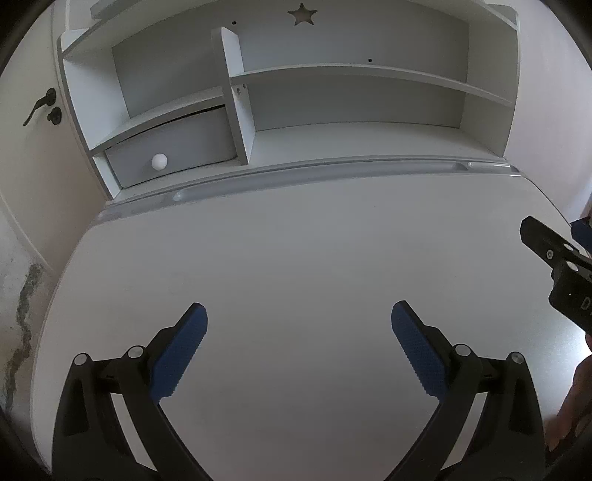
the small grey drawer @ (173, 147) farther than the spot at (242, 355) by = 13.3 cm.
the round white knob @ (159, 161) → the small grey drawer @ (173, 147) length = 3.1 cm.
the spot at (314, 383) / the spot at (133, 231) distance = 26.6 cm.
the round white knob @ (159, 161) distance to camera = 27.0 cm.
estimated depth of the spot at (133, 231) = 23.5 cm.
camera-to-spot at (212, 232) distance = 21.2 cm.
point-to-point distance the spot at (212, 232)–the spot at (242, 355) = 12.4 cm.
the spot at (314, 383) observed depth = 11.6 cm.
